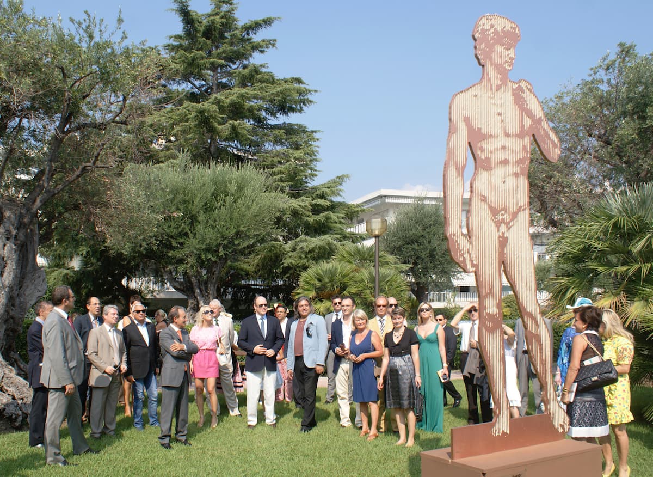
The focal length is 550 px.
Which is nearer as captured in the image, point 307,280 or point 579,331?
point 579,331

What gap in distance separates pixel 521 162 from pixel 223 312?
6.81 metres

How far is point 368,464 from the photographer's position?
6.43m

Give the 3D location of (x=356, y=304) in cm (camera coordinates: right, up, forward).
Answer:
(79, -171, 1428)

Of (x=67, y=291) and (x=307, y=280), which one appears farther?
(x=307, y=280)

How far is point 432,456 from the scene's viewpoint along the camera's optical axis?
467cm

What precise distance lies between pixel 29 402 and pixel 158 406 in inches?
86.1

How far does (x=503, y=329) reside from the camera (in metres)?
5.09

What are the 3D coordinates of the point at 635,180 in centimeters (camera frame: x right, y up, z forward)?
(998, 187, 1769)

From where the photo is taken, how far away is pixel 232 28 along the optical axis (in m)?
27.2

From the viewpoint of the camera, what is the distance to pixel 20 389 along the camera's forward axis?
8.39 m

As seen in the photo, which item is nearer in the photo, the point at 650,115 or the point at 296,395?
the point at 296,395

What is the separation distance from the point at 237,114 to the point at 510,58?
21.4 m

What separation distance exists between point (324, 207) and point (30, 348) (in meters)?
19.6

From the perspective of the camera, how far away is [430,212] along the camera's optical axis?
2909cm

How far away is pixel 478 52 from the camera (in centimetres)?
528

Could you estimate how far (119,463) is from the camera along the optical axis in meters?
6.49

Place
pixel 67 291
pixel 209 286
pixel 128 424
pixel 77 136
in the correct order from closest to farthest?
pixel 67 291, pixel 128 424, pixel 77 136, pixel 209 286

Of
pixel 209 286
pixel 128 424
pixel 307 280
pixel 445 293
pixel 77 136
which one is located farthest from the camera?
pixel 445 293

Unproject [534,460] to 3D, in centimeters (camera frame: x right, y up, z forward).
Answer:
(173, -185, 457)

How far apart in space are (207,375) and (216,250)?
12.1m

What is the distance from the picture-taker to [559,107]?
1922 cm

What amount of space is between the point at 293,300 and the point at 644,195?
775 inches
